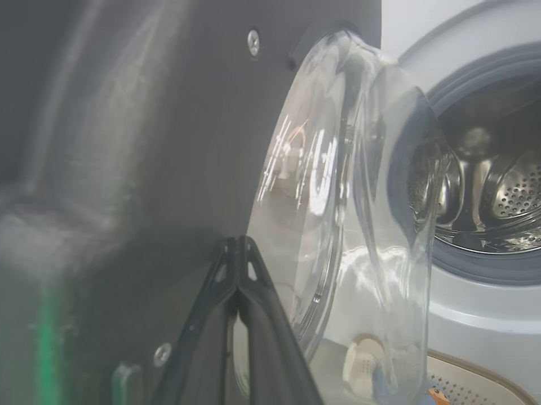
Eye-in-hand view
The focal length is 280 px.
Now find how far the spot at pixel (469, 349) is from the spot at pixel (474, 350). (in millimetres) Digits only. 6
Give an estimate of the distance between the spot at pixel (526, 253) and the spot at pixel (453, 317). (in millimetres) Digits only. 143
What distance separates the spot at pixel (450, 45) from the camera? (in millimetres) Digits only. 332
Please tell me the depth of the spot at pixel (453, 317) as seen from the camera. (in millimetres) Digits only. 475
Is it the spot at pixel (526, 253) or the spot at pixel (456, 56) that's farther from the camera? spot at pixel (526, 253)
